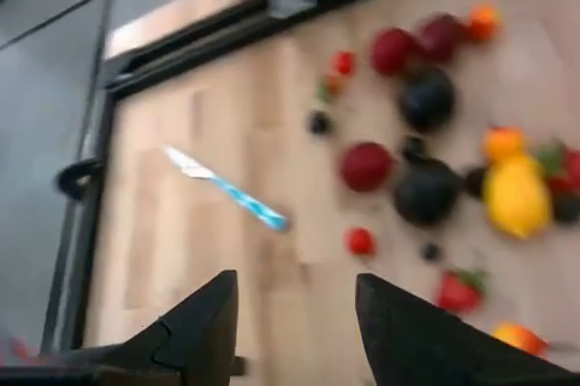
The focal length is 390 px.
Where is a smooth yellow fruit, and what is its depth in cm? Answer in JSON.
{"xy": [516, 196], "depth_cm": 29.1}
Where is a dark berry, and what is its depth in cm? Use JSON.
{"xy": [415, 148], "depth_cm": 35.5}
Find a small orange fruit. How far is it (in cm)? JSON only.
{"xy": [512, 332], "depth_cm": 26.6}
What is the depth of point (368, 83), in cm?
42.4
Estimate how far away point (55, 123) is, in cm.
229.3
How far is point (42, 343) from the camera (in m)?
1.654
